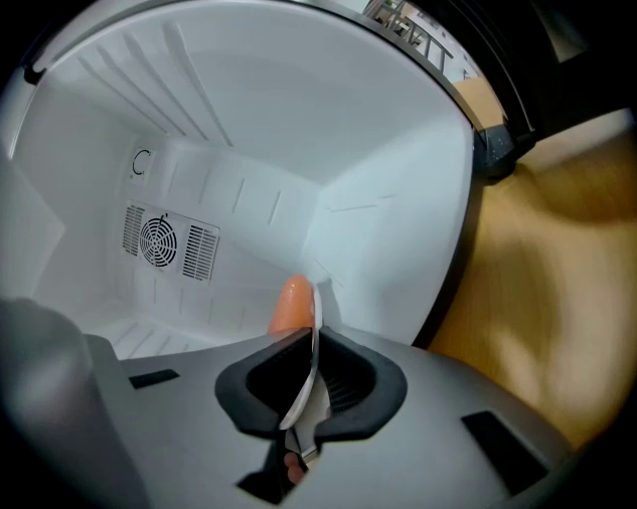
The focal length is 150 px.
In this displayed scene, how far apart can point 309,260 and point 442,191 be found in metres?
0.173

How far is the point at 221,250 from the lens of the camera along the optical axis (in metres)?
0.220

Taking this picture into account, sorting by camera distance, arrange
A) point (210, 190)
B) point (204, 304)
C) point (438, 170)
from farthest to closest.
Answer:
point (204, 304) → point (210, 190) → point (438, 170)

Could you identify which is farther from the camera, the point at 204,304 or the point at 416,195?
the point at 204,304

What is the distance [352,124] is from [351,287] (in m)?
0.121

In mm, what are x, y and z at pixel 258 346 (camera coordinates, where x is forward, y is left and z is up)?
(72, 33, -50)

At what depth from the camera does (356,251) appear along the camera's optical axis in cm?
11.7

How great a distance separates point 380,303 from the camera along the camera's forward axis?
0.268 ft

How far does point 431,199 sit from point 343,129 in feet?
0.280

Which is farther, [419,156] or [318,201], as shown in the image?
[318,201]

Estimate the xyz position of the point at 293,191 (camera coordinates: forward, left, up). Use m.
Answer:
(0.232, 0.040, 0.101)

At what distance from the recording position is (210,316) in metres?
0.232

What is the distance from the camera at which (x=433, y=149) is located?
0.063m

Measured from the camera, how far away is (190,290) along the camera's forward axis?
214 mm

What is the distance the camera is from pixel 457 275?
0.076 m

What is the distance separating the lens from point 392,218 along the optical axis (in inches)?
3.46

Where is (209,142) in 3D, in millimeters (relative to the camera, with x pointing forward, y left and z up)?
(163, 160, 165)

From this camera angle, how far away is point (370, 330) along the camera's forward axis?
0.090 m

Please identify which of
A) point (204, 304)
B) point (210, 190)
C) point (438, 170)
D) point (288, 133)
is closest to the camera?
point (438, 170)

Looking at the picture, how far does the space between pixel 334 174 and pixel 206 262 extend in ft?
0.778

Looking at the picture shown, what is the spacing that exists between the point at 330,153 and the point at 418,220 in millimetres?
117

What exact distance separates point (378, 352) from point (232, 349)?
0.248ft
